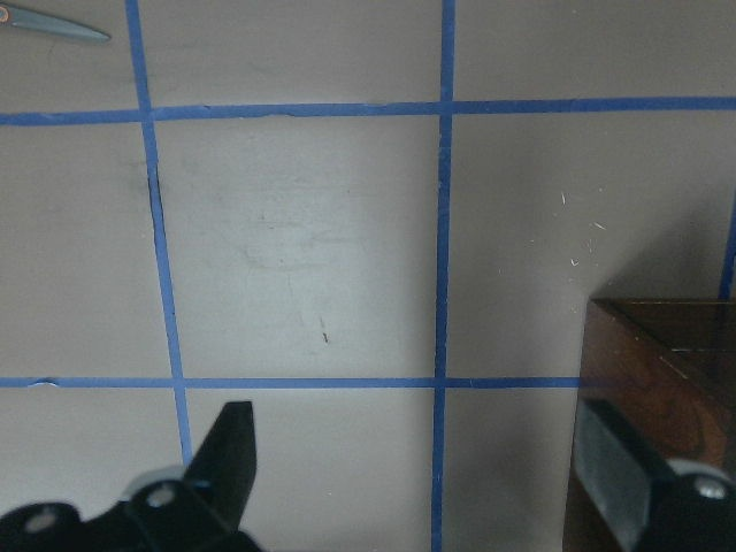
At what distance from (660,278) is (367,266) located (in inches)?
9.73

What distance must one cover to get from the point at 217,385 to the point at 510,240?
11.44 inches

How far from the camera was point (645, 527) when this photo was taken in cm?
7.7

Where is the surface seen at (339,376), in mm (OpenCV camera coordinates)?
(-34, 92, 485)

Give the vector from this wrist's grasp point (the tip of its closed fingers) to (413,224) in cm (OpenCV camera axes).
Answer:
(1.8, -8.0, 28.8)

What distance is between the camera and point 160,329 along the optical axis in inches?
18.81

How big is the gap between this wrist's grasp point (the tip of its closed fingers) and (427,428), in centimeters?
35.5

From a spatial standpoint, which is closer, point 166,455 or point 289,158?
point 289,158

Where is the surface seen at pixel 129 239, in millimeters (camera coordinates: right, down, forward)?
(-211, -29, 457)

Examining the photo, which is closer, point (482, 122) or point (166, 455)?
point (482, 122)

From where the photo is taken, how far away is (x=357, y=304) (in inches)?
18.37

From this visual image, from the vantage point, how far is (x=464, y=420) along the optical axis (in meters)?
0.494

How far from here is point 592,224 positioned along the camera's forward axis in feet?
1.451

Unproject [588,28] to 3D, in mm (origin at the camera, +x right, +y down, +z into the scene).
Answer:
(159, -185, 404)

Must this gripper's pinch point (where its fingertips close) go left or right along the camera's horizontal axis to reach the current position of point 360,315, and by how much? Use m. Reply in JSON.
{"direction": "left", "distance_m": 0.026}

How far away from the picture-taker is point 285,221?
0.449m

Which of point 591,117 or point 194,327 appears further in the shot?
point 194,327

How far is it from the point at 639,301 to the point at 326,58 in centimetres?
32.1

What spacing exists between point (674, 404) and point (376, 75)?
0.309 m

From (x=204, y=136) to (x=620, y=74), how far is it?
0.329 m

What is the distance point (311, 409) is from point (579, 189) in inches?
11.90

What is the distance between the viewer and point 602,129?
422 mm

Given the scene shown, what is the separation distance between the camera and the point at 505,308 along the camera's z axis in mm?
464

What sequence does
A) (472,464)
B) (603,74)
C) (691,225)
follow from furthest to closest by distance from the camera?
(472,464) > (691,225) > (603,74)

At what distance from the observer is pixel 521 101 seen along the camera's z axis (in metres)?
0.419

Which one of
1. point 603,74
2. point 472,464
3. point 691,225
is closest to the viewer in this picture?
point 603,74

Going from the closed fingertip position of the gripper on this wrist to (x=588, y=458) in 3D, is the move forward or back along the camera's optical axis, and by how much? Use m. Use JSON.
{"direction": "back", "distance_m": 0.024}
